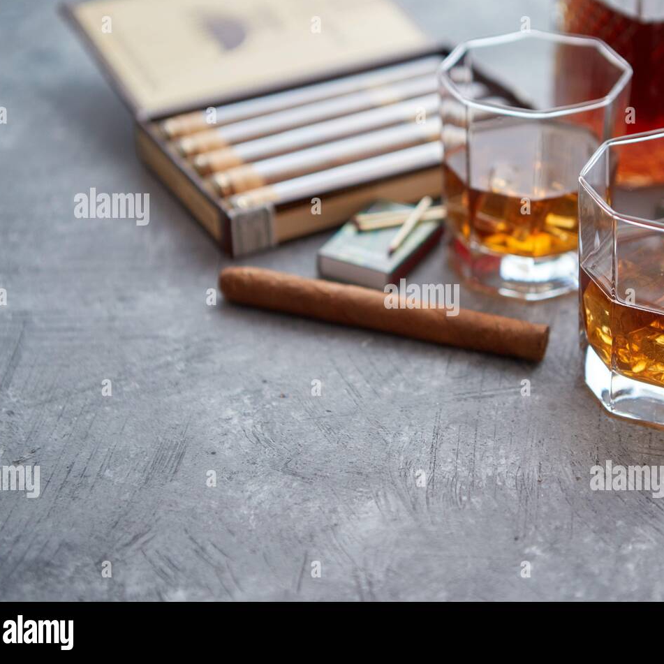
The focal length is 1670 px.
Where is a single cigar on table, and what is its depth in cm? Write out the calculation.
Pixel: (381, 316)
Edge pixels: (220, 281), (547, 346)
Size in pixels = sqrt((547 - 220)^2 + (346 - 281)^2) = 333 px
Physical size: about 13.3 cm
Depth = focal length * physical size / size in pixels = 1670 * 13.3 / 333 = 66.7 cm
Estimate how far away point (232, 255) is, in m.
0.71
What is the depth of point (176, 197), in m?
0.76
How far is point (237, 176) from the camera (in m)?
0.72
